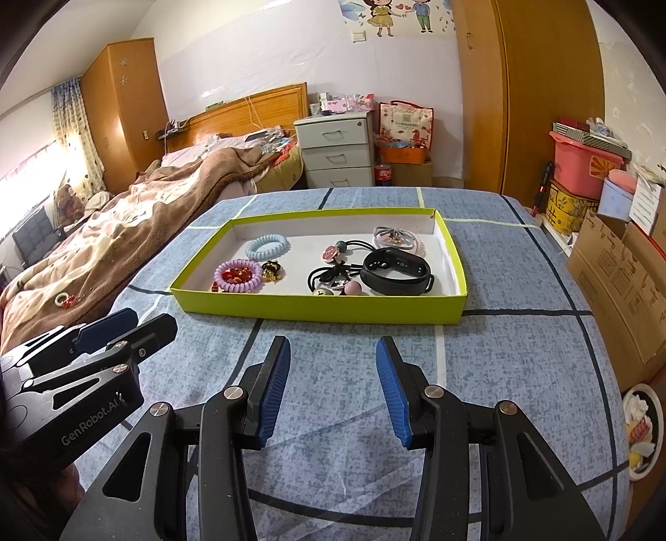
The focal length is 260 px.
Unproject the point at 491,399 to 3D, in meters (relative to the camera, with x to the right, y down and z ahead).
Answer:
(0.109, 0.081, 0.136)

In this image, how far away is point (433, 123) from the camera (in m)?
1.270

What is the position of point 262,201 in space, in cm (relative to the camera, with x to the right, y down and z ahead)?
(-12.9, -14.8, 45.5)

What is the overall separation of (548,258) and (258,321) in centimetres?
33.5

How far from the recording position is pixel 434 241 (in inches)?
11.03

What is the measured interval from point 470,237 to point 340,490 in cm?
29.3

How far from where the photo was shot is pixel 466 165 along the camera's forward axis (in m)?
1.386

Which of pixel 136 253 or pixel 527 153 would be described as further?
pixel 527 153

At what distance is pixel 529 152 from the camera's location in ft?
2.267

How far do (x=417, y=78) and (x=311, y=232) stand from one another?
64.49 inches

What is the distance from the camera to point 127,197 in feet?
3.822

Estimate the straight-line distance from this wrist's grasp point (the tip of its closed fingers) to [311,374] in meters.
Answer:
0.060

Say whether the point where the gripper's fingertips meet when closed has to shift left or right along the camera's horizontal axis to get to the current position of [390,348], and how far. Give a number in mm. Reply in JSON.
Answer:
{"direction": "right", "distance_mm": 25}

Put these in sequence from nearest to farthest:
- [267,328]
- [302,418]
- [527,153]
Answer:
[302,418] < [267,328] < [527,153]

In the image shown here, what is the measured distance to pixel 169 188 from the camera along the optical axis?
1.060 m

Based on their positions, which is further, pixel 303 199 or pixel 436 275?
pixel 303 199

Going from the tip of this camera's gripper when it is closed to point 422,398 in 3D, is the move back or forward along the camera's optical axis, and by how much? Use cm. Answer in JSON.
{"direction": "back", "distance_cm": 5.5}

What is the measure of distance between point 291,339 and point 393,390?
5.00 inches

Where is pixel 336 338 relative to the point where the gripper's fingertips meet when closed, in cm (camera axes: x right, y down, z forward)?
(0.3, 1.0, 7.0)

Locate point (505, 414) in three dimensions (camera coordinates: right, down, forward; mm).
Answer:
(56, 43, 60)

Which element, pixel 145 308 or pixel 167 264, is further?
pixel 167 264

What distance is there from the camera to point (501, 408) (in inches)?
2.49

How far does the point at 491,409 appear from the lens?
68mm

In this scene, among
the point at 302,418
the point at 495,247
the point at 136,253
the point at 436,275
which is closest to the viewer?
the point at 302,418

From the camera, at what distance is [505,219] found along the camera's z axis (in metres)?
0.302

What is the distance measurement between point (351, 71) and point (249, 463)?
6.278 feet

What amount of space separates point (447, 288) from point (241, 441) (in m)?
0.211
